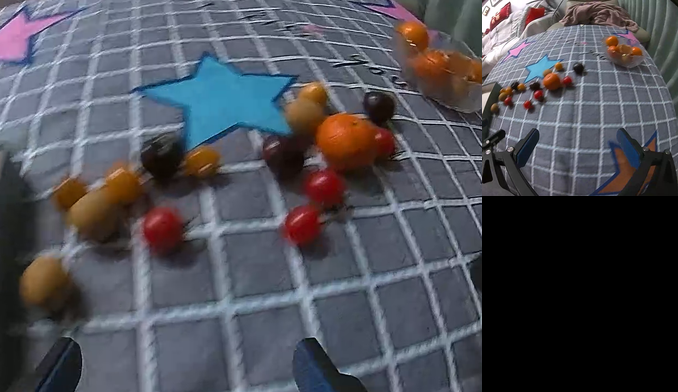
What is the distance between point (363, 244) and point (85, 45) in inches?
12.48

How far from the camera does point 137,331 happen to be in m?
0.139

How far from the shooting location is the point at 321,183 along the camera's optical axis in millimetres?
183

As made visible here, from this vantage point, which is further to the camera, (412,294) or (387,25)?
(387,25)

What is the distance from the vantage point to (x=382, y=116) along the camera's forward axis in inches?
9.57

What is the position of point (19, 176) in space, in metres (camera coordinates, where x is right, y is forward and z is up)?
(-0.133, 0.172, 0.017)

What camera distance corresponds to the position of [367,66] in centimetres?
31.4

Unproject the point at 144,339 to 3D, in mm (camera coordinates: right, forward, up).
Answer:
(-43, 138, -65)

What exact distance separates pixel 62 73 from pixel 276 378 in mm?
298

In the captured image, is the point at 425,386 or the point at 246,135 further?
the point at 246,135

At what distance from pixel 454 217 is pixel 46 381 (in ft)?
0.820

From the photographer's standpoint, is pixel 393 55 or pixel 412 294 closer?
pixel 412 294

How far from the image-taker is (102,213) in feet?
0.514

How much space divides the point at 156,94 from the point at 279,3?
0.854 feet

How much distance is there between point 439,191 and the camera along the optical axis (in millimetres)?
217

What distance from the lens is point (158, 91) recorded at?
0.819 ft

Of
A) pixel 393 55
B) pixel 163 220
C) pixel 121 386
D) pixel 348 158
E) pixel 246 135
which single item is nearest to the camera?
pixel 121 386

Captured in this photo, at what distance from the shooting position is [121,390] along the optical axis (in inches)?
4.77

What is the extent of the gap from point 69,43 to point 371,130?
31.0 cm

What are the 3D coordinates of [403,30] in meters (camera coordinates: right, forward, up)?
(0.172, 0.291, 0.177)

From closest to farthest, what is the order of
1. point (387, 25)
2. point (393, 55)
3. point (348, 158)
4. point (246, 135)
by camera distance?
point (348, 158) → point (246, 135) → point (393, 55) → point (387, 25)

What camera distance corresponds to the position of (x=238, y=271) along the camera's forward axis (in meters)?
0.164

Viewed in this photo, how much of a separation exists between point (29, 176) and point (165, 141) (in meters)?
0.097
